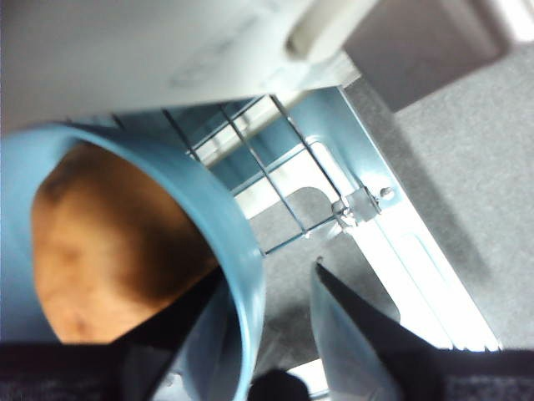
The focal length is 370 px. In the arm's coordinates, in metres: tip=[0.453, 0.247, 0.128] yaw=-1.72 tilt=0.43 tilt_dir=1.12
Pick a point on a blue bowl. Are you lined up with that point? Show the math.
Blue bowl: pixel (226, 242)
Where the gripper would land: (273, 271)
Offset right in the picture ≈ -0.003 m
Offset up in the picture ≈ 0.021 m
Picture right, in the arm's axes = (cos(yaw), sin(yaw)) = (cos(-1.72), sin(-1.72)) = (-0.149, -0.989)
Picture up, in the arm's axes = (-sin(yaw), cos(yaw)) = (0.989, -0.149)
Move = offset right × picture right + offset up × picture up = -0.003 × (-0.149, -0.989) + 0.021 × (0.989, -0.149) = (0.021, 0.000) m
Goal = tip + move = (0.453, 0.247) + (0.021, 0.000) = (0.474, 0.247) m
Length of the move = √(0.021² + 0.000²) = 0.021 m
Lined up (within 0.02 m)? 0.021 ≥ 0.02, so no
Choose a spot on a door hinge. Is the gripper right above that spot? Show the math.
Door hinge: pixel (359, 205)
Where the gripper would land: (273, 271)
Offset right in the picture ≈ 0.017 m
Offset up in the picture ≈ 0.012 m
Picture right, in the arm's axes = (cos(yaw), sin(yaw)) = (cos(-1.72), sin(-1.72)) = (-0.149, -0.989)
Picture up, in the arm's axes = (-sin(yaw), cos(yaw)) = (0.989, -0.149)
Move = offset right × picture right + offset up × picture up = 0.017 × (-0.149, -0.989) + 0.012 × (0.989, -0.149) = (0.009, -0.019) m
Goal = tip + move = (0.453, 0.247) + (0.009, -0.019) = (0.462, 0.228) m
Length of the move = √(0.009² + (-0.019)²) = 0.021 m
Lined up (within 0.02 m)? 0.021 ≥ 0.02, so no
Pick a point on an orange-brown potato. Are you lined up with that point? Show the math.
Orange-brown potato: pixel (109, 242)
Where the gripper would land: (273, 271)
Offset right in the picture ≈ -0.040 m
Offset up in the picture ≈ 0.016 m
Picture right, in the arm's axes = (cos(yaw), sin(yaw)) = (cos(-1.72), sin(-1.72)) = (-0.149, -0.989)
Picture up, in the arm's axes = (-sin(yaw), cos(yaw)) = (0.989, -0.149)
Move = offset right × picture right + offset up × picture up = -0.040 × (-0.149, -0.989) + 0.016 × (0.989, -0.149) = (0.022, 0.037) m
Goal = tip + move = (0.453, 0.247) + (0.022, 0.037) = (0.475, 0.284) m
Length of the move = √(0.022² + 0.037²) = 0.043 m
Lined up (within 0.02 m)? 0.043 ≥ 0.02, so no
